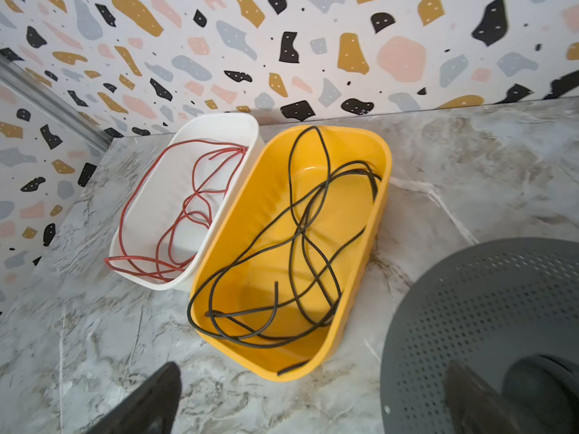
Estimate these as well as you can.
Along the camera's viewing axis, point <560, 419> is 143 millimetres out.
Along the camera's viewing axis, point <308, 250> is 319 millimetres out.
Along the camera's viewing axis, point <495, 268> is 179 millimetres out.
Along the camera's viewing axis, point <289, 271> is 316 millimetres out.
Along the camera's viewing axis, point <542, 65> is 274 millimetres out.
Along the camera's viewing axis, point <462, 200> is 272 millimetres out.
